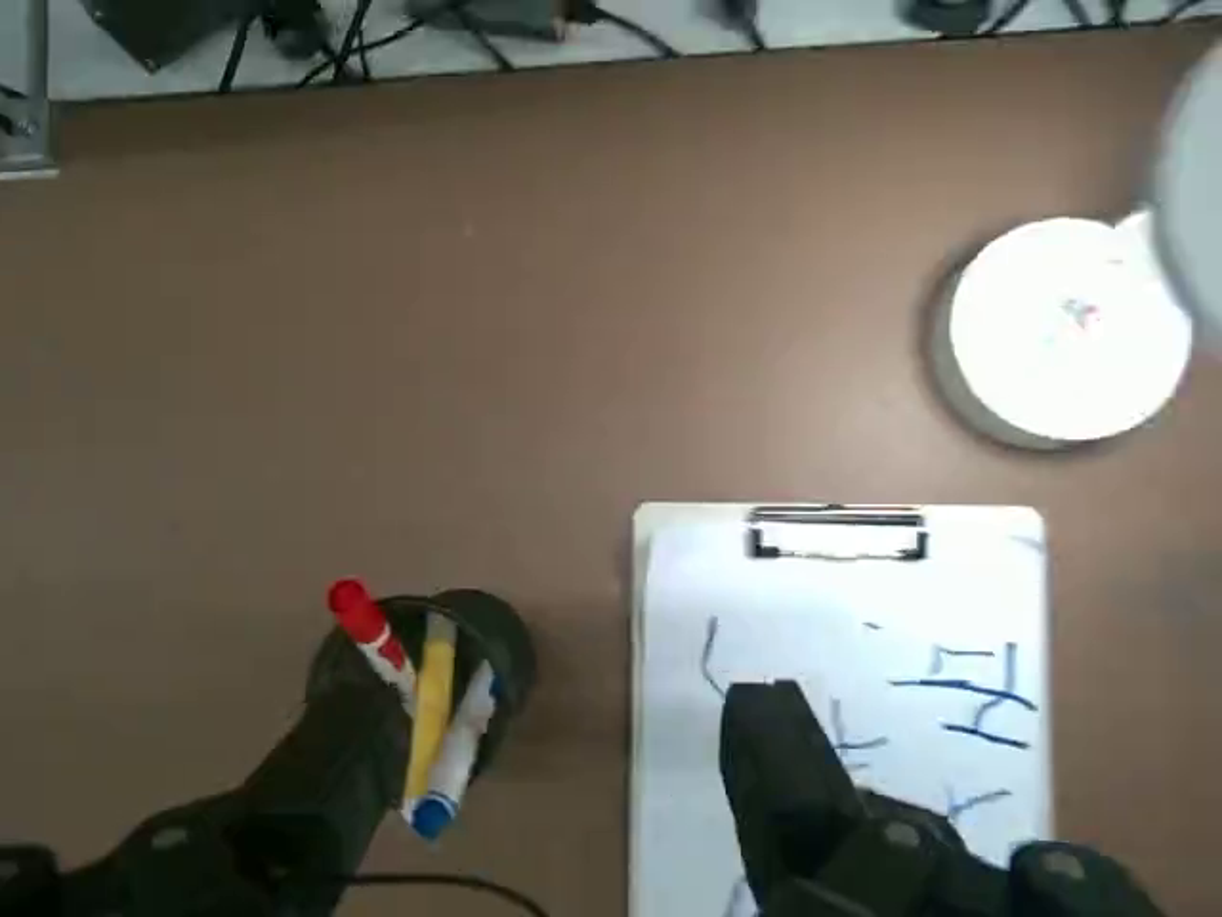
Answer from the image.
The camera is 16 in above the table.
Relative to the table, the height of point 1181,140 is 9 in.
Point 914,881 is 13 in above the table.
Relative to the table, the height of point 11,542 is 0 in.
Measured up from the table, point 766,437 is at 0 in.
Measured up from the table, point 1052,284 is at 1 in.
